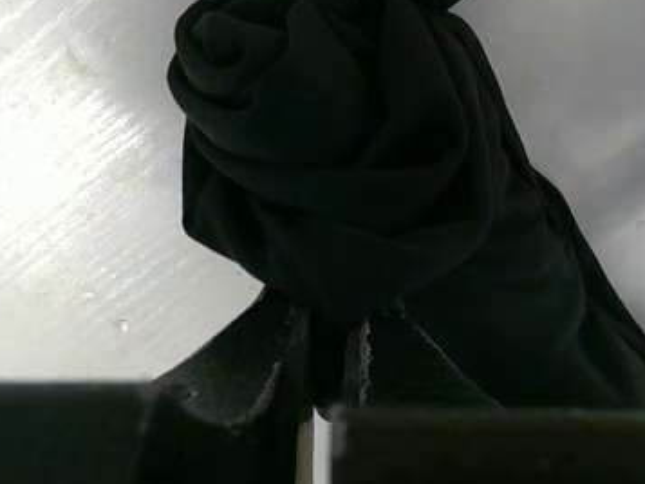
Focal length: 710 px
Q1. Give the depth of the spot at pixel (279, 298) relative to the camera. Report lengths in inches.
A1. ~4.5 in

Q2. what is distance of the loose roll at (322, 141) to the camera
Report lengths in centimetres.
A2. ~11.2 cm

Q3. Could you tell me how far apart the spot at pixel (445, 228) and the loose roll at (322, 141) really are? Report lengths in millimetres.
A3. ~25 mm

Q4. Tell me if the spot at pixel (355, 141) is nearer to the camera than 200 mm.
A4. Yes

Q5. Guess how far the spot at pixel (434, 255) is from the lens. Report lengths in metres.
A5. ~0.115 m

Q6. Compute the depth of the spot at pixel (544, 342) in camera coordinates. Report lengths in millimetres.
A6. ~173 mm

